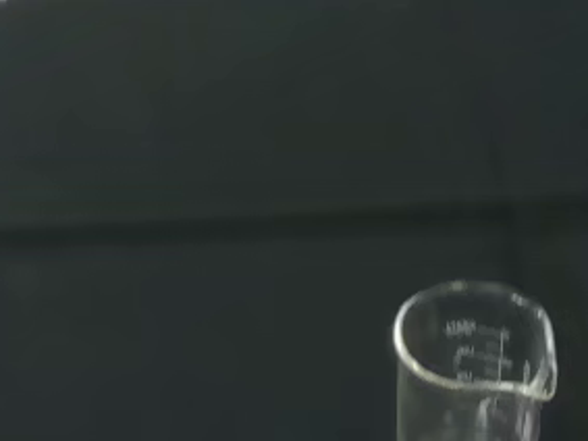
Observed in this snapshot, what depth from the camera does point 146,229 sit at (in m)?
0.75

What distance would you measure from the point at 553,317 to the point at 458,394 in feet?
0.60

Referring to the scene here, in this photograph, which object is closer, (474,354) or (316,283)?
(474,354)

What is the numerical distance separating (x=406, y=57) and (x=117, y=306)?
12.09 inches

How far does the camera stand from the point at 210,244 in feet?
2.42

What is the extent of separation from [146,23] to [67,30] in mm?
57

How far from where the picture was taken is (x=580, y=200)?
2.499ft

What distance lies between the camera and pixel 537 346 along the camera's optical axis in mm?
542

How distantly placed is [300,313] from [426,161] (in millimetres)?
158

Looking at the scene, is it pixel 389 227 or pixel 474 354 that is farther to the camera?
pixel 389 227

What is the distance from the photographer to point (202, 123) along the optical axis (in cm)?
83.1

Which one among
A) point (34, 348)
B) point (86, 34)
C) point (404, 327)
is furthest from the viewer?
point (86, 34)

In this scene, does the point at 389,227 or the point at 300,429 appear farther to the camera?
the point at 389,227

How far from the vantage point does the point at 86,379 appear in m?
0.66

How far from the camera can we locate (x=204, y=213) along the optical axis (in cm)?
75.9

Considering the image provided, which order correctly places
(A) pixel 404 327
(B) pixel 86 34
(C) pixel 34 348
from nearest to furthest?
1. (A) pixel 404 327
2. (C) pixel 34 348
3. (B) pixel 86 34

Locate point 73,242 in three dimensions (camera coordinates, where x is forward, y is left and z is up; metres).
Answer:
(0.741, 0.129, -0.013)

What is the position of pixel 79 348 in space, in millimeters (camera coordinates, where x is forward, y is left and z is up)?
(672, 114, -68)

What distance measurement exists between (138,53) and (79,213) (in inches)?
7.14

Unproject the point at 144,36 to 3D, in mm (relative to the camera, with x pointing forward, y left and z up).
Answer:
(918, 108, 133)

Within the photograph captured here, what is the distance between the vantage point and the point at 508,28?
0.92 metres

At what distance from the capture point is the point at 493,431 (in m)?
0.53

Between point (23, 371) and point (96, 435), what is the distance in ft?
0.20
